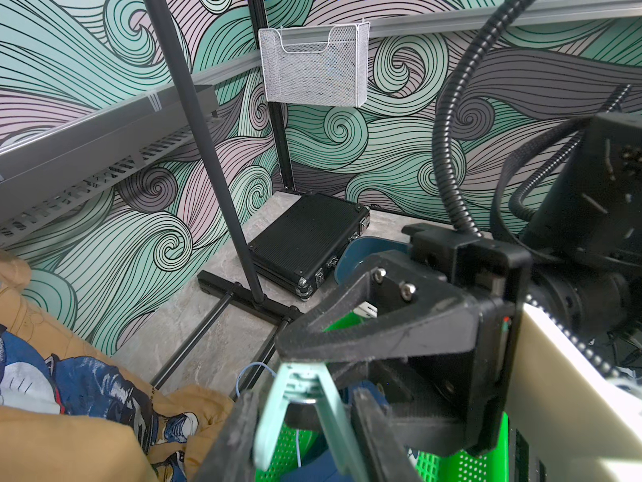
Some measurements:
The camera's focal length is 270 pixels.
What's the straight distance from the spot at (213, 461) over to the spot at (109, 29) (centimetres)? 65.1 cm
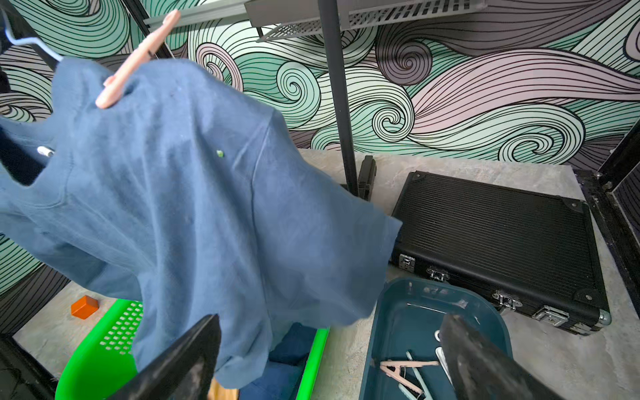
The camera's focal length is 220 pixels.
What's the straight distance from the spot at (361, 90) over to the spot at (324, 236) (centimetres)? 53.6 cm
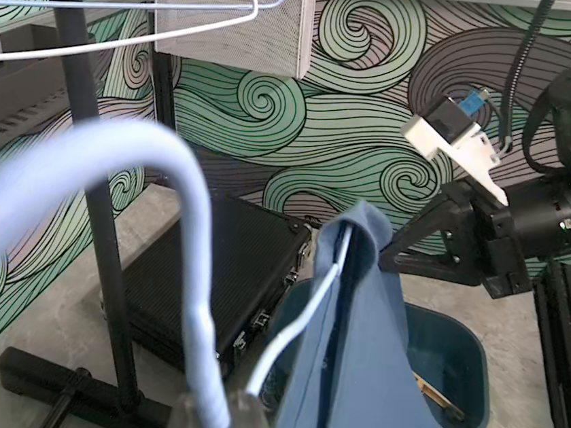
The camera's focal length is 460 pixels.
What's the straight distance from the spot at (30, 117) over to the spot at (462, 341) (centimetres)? 57.6 cm
